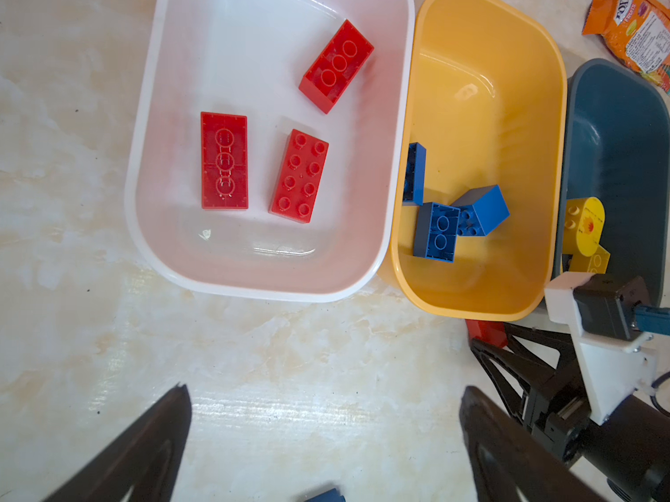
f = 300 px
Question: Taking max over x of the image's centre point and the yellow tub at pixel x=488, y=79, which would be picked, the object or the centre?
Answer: the object

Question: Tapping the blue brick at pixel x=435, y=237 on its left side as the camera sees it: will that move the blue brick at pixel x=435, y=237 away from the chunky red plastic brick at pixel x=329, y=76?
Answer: yes

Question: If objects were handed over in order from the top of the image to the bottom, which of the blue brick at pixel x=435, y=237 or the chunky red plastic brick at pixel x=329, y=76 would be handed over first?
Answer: the chunky red plastic brick

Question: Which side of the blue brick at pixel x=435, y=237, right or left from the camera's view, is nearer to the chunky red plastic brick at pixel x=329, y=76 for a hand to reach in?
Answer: left

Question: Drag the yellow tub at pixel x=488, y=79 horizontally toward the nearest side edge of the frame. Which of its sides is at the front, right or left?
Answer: right

